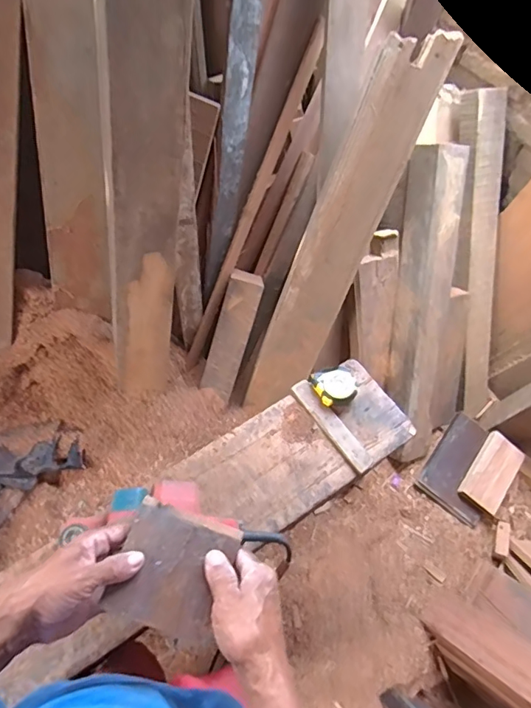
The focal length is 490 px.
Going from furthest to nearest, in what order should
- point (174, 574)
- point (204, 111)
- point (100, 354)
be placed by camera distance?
1. point (100, 354)
2. point (204, 111)
3. point (174, 574)

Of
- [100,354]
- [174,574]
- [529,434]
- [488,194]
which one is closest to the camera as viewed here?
[174,574]

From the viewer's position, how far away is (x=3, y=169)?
797 mm

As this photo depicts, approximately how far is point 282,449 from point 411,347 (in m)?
0.547

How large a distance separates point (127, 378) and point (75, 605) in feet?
2.054

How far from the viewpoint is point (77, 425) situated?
1057 millimetres

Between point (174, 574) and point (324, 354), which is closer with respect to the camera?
point (174, 574)

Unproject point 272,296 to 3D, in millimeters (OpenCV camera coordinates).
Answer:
(18, -144, 1235)

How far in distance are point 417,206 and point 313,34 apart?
430 mm

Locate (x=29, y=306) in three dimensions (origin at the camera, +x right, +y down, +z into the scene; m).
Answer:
(-0.483, -0.097, 1.000)

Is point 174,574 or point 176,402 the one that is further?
point 176,402

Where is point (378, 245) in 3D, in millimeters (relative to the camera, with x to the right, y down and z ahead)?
(274, -263, 1184)

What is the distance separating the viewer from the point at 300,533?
1.302 m

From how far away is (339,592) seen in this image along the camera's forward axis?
124.6 centimetres

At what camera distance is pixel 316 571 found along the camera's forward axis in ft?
4.180

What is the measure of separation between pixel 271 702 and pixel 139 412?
0.729m

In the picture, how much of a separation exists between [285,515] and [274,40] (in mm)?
852

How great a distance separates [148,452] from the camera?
106.8 centimetres

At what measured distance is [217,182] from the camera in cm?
100.0

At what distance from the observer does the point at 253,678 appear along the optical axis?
0.429 m

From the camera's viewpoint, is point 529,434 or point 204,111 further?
point 529,434

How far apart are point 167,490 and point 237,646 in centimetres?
32.2

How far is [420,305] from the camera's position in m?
1.191
